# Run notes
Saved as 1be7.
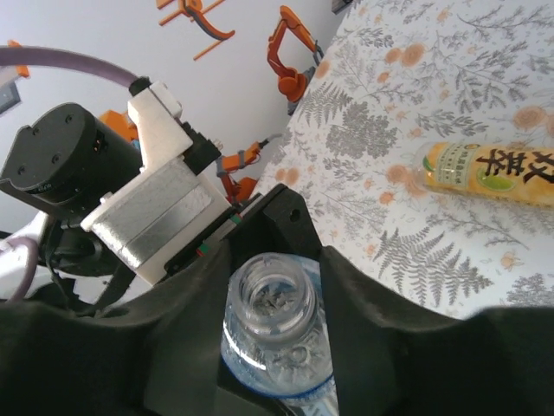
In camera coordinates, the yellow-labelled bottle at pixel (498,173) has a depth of 35 cm.
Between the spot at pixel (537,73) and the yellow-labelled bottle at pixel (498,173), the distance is 16 cm.
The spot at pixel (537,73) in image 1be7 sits 40 cm from the camera.
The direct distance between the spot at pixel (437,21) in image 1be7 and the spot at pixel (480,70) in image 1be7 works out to 13 cm.
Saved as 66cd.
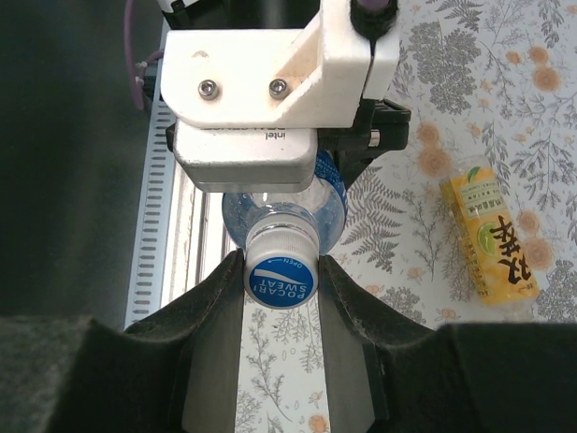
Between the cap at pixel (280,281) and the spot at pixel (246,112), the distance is 5 cm.
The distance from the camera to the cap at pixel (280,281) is 11 cm.
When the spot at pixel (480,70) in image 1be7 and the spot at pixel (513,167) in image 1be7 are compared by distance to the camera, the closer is the spot at pixel (513,167) in image 1be7.
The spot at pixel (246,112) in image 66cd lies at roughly 10 cm from the camera.
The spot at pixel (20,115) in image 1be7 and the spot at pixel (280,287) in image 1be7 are 65 cm apart.
